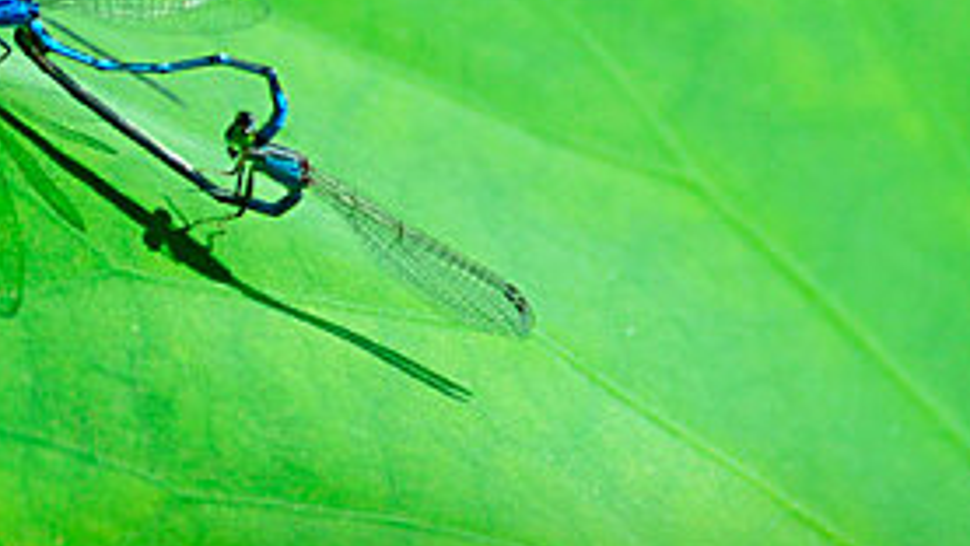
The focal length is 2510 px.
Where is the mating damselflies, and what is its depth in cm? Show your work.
Position in the image: (348, 201)
Endpoints: (15, 40), (530, 316)
Size in pixels = √((530 − 15)² + (316 − 40)²) = 584 px
Real size ≈ 4.5 cm
Distance = focal length × real size ÷ size in pixels = 2510 × 4.5 ÷ 584 = 19.3 cm
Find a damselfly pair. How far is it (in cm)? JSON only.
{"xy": [243, 134], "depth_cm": 20.5}
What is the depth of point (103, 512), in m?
0.180
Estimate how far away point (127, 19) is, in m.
0.215
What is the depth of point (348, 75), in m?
0.211
